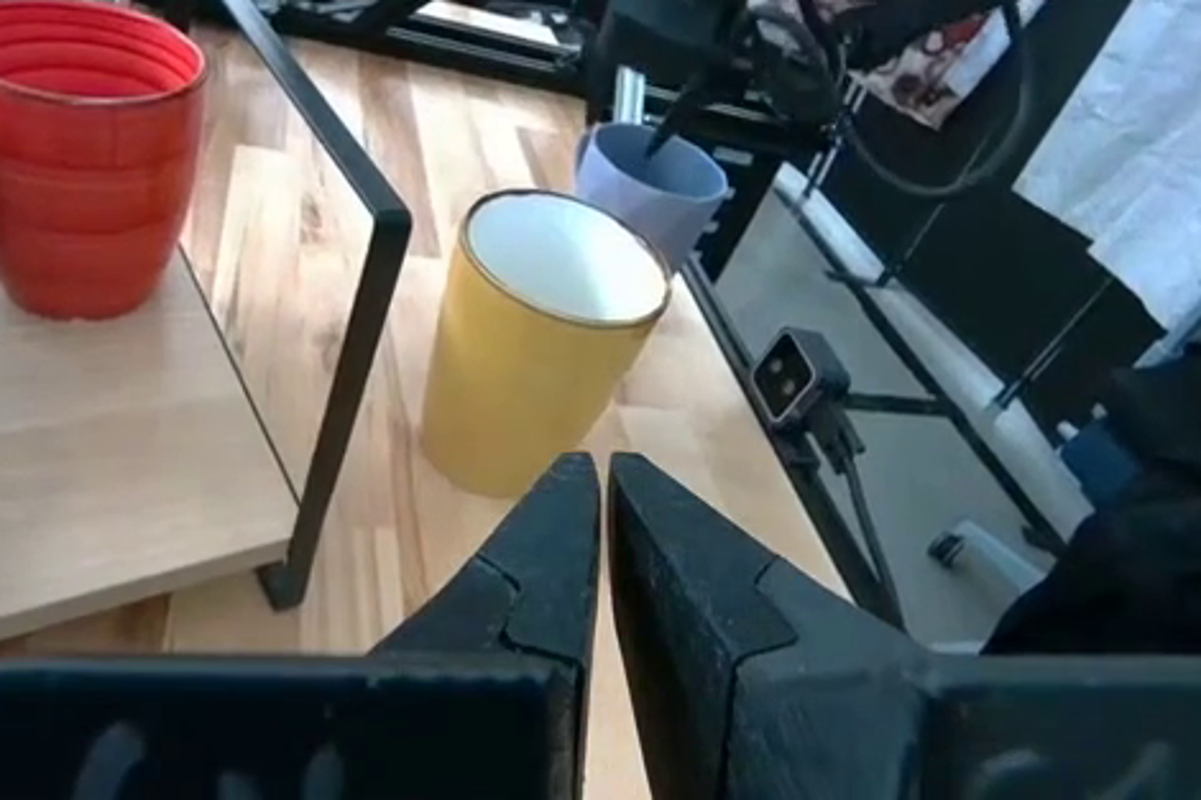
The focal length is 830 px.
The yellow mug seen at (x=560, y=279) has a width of 3.1in.
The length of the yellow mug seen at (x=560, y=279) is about 5.5in.
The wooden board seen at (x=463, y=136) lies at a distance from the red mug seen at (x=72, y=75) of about 14.9in.
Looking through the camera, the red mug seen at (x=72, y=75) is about 12.6in away.
